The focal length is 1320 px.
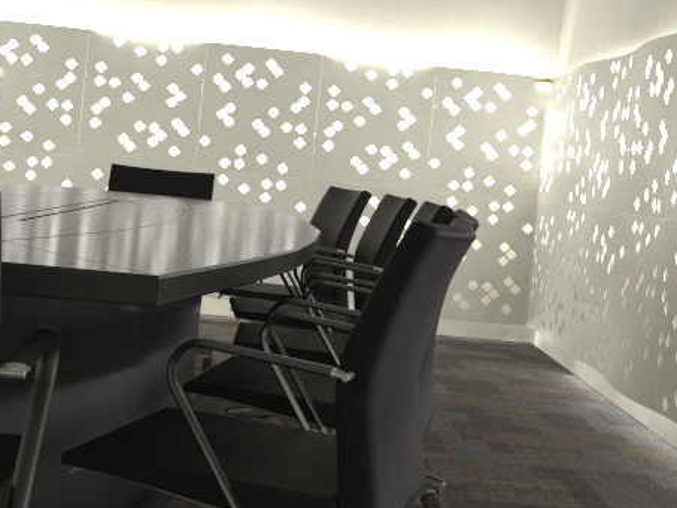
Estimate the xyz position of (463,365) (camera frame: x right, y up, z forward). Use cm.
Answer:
(56, -50, 596)

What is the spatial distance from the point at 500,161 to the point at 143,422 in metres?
4.94

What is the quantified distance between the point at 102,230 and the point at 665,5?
3.09 m

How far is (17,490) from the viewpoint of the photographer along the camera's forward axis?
173 centimetres

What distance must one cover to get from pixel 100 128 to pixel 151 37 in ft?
1.75

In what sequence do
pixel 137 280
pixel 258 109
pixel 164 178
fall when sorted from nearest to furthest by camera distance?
pixel 137 280 → pixel 164 178 → pixel 258 109

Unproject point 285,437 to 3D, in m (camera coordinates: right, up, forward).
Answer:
(-0.08, -0.29, 2.12)

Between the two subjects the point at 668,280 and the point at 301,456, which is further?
the point at 668,280

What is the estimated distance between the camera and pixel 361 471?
5.91ft

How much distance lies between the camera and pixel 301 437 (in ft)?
7.03

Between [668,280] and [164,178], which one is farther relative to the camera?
[164,178]

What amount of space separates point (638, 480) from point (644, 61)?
173 centimetres

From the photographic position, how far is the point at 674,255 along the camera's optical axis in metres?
4.32

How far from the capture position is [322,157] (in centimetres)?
683

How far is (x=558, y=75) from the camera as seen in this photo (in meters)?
6.96

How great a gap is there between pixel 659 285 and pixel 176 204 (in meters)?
1.66

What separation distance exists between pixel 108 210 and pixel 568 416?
218 cm

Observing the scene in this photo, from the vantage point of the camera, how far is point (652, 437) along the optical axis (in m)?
4.60

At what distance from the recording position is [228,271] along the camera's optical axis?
2.03 metres

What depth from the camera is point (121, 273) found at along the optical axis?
5.62 ft

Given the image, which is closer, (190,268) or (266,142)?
(190,268)

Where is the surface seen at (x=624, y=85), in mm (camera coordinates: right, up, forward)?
(1160, 683, 5288)

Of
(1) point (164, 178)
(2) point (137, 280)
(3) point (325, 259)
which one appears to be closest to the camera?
(2) point (137, 280)
